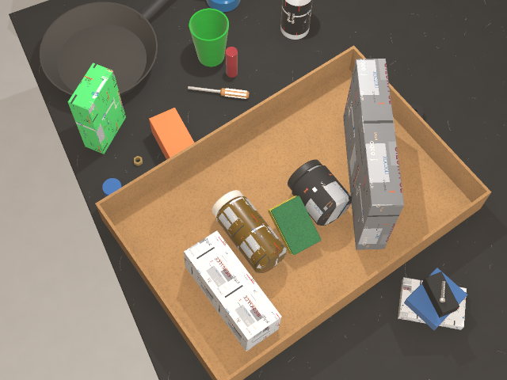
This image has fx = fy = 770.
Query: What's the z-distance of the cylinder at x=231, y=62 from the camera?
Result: Approx. 1.55 m.
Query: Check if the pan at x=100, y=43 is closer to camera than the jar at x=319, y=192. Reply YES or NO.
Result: NO.
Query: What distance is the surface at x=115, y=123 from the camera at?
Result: Approx. 1.52 m.
